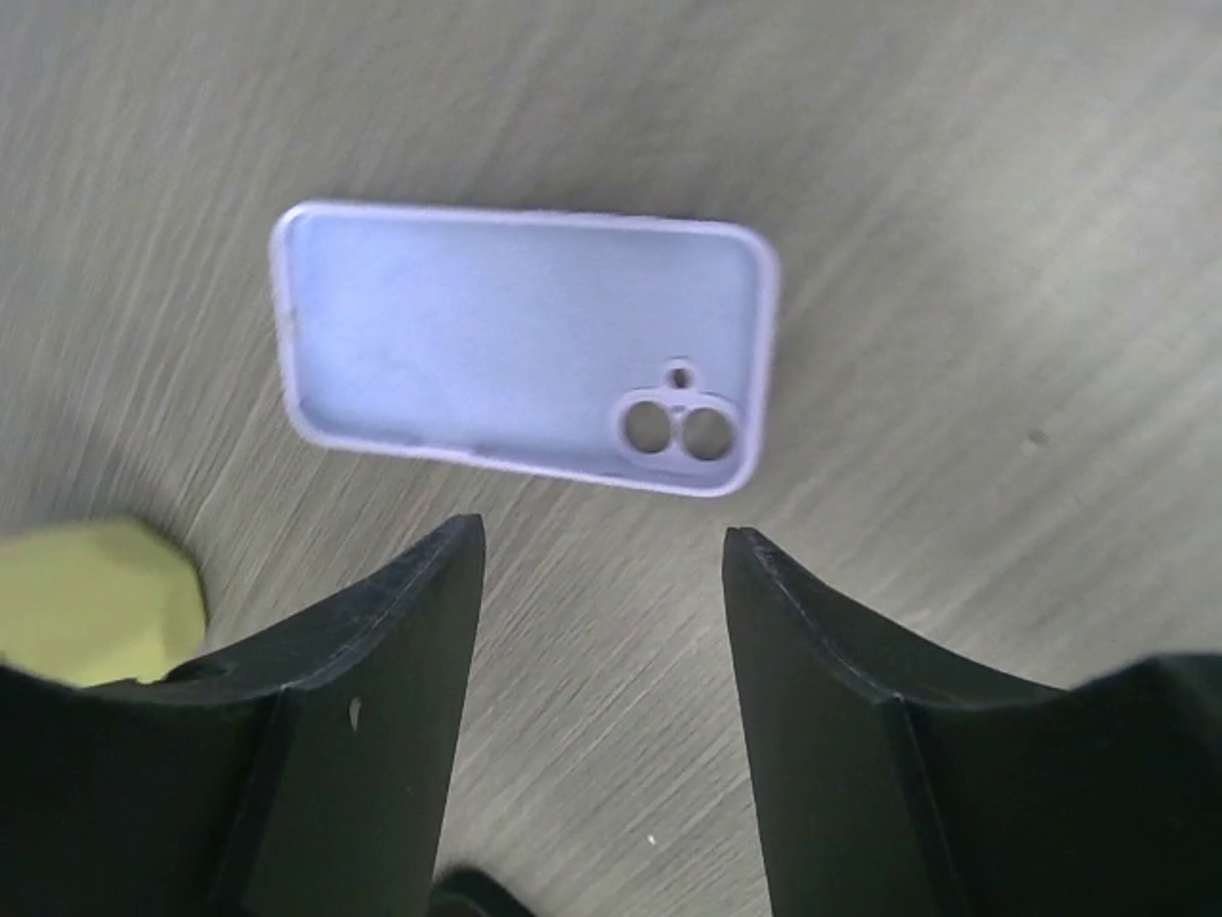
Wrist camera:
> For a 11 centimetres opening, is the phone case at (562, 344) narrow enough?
Yes.
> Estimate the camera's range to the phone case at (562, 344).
Around 226 millimetres.
